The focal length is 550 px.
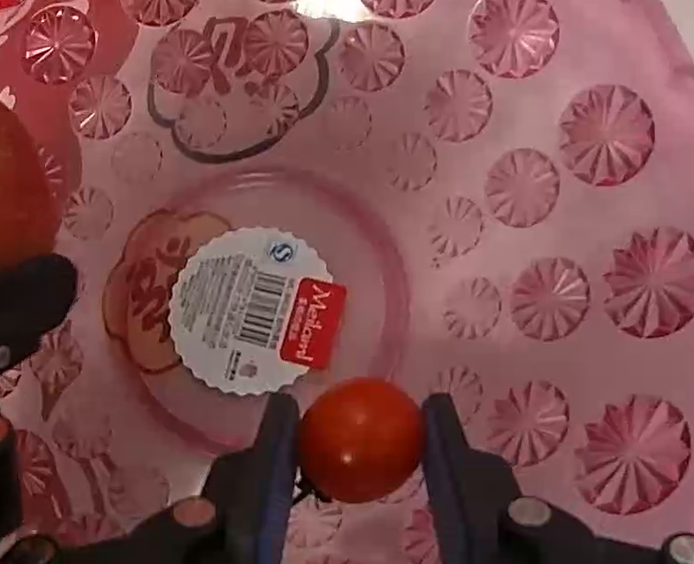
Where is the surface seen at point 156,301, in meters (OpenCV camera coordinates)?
(-0.063, 0.007, 0.171)

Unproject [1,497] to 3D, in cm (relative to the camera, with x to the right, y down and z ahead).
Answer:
(-5.1, 3.2, 6.3)

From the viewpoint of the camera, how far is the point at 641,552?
0.218 ft

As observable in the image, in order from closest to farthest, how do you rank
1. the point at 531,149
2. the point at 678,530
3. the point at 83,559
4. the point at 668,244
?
the point at 83,559
the point at 678,530
the point at 668,244
the point at 531,149

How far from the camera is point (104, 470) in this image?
155 mm

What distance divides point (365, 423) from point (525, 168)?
0.090m

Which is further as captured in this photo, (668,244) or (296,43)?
(296,43)

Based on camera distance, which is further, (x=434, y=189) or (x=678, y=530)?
(x=434, y=189)

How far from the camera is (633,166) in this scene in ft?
0.418

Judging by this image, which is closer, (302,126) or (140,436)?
(140,436)

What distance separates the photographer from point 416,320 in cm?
16.1

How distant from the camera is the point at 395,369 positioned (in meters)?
0.158

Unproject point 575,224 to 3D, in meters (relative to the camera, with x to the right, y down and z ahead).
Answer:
(0.063, -0.016, 0.139)

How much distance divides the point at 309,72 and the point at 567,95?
87 millimetres

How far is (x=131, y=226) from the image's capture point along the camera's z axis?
179mm

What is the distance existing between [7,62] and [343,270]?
0.140 meters

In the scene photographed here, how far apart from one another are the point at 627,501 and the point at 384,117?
13.5cm

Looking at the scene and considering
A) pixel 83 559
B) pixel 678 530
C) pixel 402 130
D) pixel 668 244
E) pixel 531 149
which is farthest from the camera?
pixel 402 130

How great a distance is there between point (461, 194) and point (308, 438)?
90mm

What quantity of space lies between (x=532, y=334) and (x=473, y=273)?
27 mm

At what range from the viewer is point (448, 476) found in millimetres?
89

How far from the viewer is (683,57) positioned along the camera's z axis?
0.115 m

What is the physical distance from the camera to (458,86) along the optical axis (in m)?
0.160
